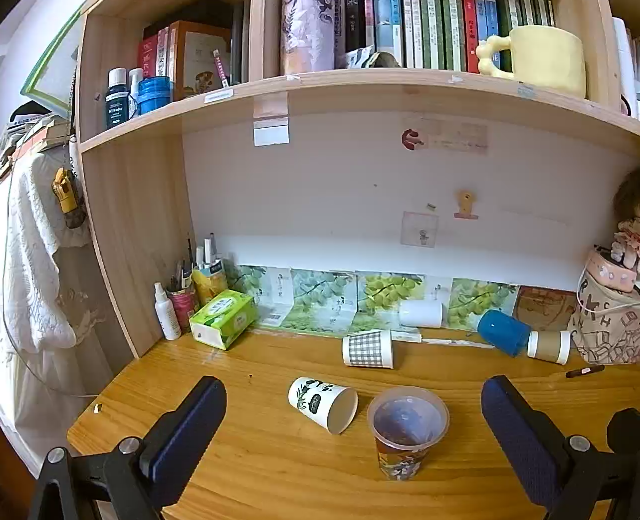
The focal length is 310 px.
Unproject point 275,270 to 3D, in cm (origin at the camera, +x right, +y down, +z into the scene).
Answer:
(-10.6, 2.4, 72.3)

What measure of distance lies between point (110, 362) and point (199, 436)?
67.0 centimetres

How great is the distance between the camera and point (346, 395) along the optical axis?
39.0 centimetres

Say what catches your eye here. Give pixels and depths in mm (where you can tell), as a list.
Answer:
- upright clear plastic cup (407,436)
- bench (270,496): 295 mm

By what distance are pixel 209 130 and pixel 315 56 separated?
17.04 inches

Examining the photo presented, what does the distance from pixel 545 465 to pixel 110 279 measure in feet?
2.124

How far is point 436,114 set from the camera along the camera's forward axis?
1.633 feet

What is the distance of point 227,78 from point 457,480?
72.4 centimetres

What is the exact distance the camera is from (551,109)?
0.740ft

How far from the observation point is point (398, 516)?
256 mm

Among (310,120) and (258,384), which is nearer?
(258,384)

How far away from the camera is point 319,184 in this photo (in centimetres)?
61.8

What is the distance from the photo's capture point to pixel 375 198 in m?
0.595

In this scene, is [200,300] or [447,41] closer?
[447,41]

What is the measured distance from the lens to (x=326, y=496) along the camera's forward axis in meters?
0.293

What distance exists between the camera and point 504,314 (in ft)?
1.755

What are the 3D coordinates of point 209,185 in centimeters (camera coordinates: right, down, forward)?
(-26.6, -18.0, 68.9)

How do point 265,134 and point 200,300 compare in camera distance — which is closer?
point 265,134
